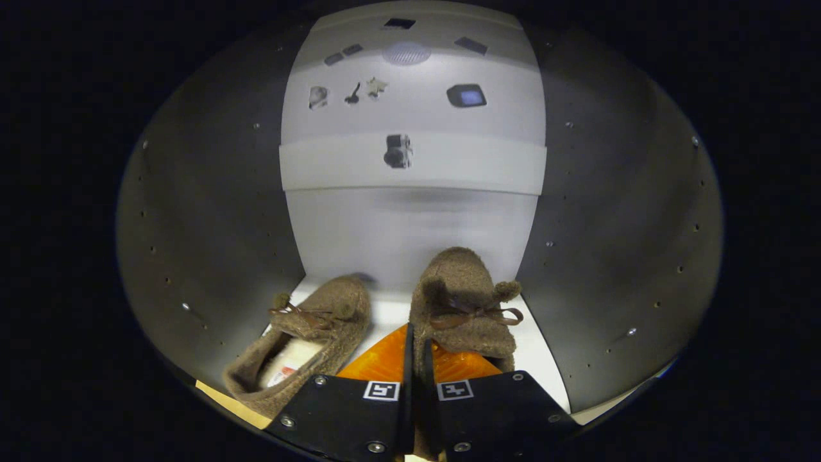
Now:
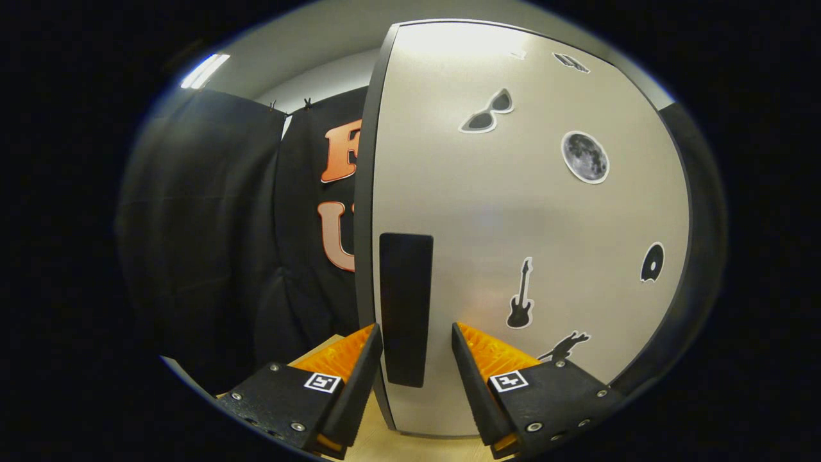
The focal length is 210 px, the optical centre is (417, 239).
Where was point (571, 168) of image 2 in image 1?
moved
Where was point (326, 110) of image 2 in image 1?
out of view
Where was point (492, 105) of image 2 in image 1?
moved
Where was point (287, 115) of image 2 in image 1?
out of view
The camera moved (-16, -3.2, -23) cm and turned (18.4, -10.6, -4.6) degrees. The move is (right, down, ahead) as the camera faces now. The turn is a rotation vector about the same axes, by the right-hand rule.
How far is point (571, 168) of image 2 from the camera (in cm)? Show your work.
In image 1: it moved, so can't triangulate
Estimated depth ≈ 10.7 cm
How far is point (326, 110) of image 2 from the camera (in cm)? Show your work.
In image 1: out of view, so can't triangulate
Estimated depth ≈ 74.8 cm
